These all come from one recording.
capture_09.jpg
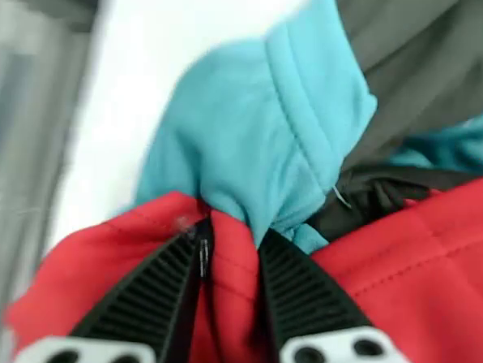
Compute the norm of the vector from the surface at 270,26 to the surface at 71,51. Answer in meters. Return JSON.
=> {"value_m": 0.180}
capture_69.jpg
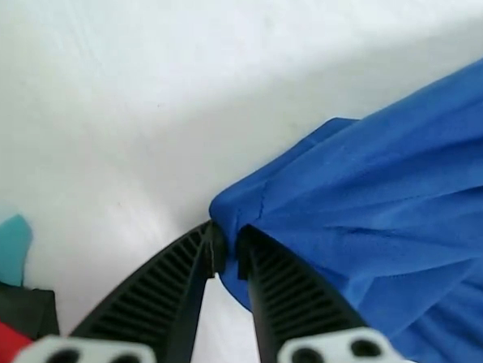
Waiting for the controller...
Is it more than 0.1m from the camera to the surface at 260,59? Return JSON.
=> {"value": true}
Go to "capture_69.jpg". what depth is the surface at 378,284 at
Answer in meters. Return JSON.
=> {"value_m": 0.166}
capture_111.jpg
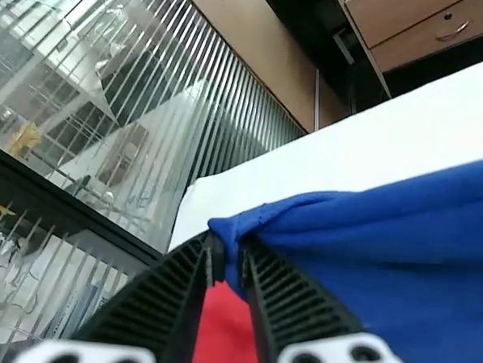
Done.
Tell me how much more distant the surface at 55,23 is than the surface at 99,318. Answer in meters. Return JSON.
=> {"value_m": 0.675}
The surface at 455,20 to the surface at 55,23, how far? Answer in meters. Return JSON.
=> {"value_m": 1.260}
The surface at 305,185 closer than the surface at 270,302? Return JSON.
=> {"value": false}
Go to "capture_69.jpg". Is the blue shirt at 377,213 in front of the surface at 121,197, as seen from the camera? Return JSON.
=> {"value": true}
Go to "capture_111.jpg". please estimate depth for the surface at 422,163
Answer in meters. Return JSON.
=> {"value_m": 0.471}
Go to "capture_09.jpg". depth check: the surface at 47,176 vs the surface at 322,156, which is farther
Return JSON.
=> {"value": "surface at 47,176"}
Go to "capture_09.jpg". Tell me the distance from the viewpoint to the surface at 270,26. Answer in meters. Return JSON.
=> {"value_m": 0.201}
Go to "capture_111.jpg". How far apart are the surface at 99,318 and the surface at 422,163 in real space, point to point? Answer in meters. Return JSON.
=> {"value_m": 0.473}
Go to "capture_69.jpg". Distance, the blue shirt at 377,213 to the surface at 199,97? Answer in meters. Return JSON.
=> {"value_m": 0.091}
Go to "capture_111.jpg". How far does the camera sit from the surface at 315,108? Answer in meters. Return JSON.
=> {"value_m": 1.620}
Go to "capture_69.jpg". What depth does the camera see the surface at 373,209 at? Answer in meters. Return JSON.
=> {"value_m": 0.150}
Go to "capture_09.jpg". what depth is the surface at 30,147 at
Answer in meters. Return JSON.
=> {"value_m": 0.302}
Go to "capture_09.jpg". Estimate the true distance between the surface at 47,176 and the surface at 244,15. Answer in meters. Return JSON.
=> {"value_m": 0.194}
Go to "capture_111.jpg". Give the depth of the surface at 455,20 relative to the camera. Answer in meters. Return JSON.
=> {"value_m": 1.264}
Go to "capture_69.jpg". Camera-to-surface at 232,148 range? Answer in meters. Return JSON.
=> {"value_m": 0.170}
